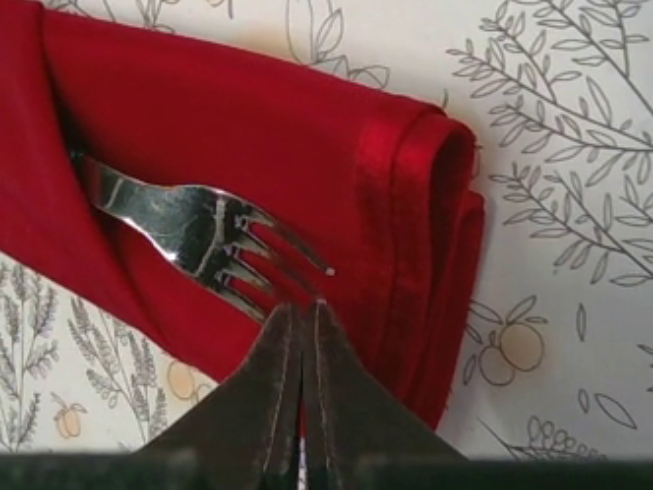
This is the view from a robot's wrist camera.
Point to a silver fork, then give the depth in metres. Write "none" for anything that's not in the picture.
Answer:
<197, 223>, 0.194 meters
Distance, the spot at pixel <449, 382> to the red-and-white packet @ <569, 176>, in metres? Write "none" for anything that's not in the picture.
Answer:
none
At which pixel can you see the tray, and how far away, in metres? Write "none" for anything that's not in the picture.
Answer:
none
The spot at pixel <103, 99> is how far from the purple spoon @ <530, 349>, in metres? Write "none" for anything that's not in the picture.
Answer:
none
